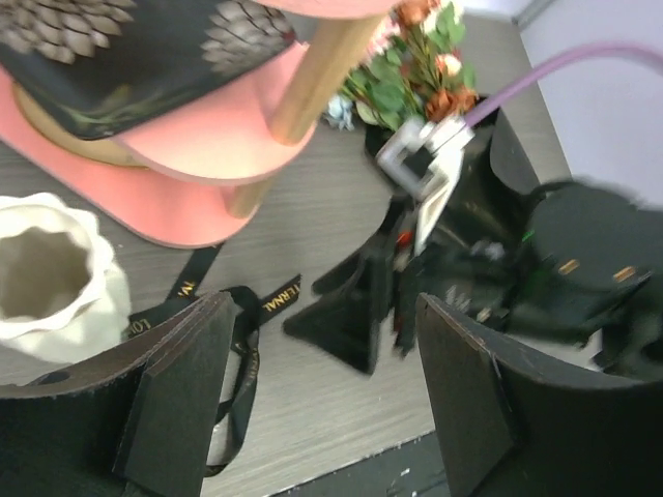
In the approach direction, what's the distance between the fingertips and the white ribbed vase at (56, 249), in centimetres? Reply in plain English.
The remaining forward travel before the fingers are even with the white ribbed vase at (56, 249) is 5.8 centimetres.
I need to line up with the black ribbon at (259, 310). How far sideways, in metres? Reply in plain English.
I need to move sideways to line up with the black ribbon at (259, 310), and the move is 0.079 metres left.
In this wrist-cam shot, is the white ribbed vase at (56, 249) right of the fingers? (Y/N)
N
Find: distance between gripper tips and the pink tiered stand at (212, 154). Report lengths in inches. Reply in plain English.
Measured from the fingertips, the pink tiered stand at (212, 154) is 7.3 inches away.
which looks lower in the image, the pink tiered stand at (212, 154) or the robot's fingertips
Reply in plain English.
In the image, the robot's fingertips appear lower than the pink tiered stand at (212, 154).
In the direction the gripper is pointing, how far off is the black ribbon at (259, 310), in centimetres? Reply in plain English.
In the pointing direction, the distance still to close between the jaws and the black ribbon at (259, 310) is 16.4 centimetres.
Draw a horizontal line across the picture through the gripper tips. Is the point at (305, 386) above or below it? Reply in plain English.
The point at (305, 386) appears below the gripper tips in the picture.
